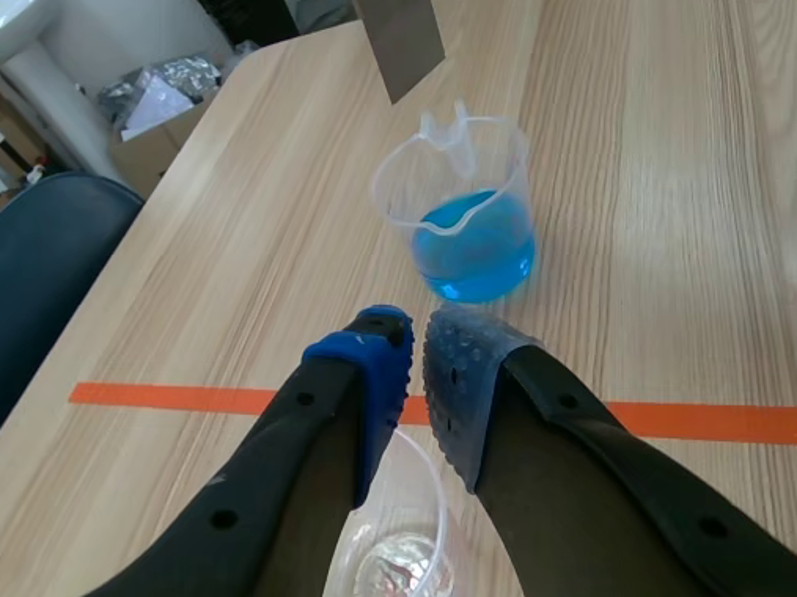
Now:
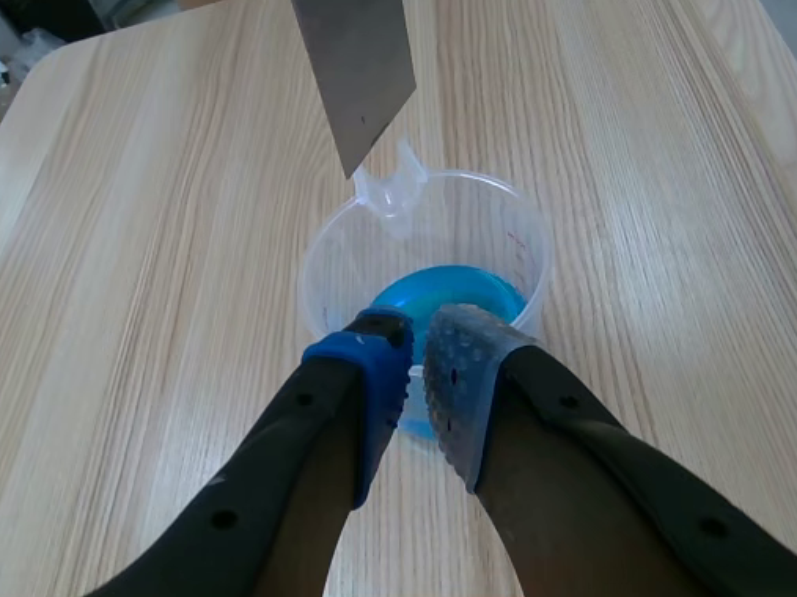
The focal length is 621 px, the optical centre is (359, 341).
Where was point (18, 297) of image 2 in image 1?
[207, 215]
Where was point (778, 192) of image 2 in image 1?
[760, 153]
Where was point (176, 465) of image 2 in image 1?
[291, 316]
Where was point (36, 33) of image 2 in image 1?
[247, 45]
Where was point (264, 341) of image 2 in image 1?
[362, 245]
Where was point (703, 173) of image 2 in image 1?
[706, 139]
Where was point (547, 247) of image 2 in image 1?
[521, 159]
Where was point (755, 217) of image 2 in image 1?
[734, 171]
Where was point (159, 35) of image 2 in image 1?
[331, 39]
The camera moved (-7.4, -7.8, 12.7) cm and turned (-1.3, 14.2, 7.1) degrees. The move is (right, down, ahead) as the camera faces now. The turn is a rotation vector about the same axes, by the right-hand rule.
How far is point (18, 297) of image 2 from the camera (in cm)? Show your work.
Match in image 1: (207, 215)
Lens distortion: small
Corrected for the turn = (207, 215) rotated by (1.3, -14.2, -7.1) degrees = (11, 219)
Parallax in y = 219 - 297 = -78 px
Pixels from centre = 219 - 341 = -122 px
Depth = (focal length * move down - pixels from centre * move ahead) / parallax = (621 * (-7.8) - (-122) * 12.7) / (-78) = (-4843.8 - (-1549.4)) / (-78) = -3294.4 / (-78) = 42.2 cm
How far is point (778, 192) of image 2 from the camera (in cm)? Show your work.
Match in image 1: (760, 153)
Lens distortion: small
Corrected for the turn = (760, 153) rotated by (1.3, -14.2, -7.1) degrees = (548, 125)
Parallax in x = 548 - 778 = -230 px
Pixels from centre = 548 - 359 = 189 px
Depth = (focal length * move right - pixels from centre * move ahead) / parallax = (621 * (-7.4) - 189 * 12.7) / (-230) = (-4595.4 - 2400.3) / (-230) = -6995.7 / (-230) = 30.4 cm
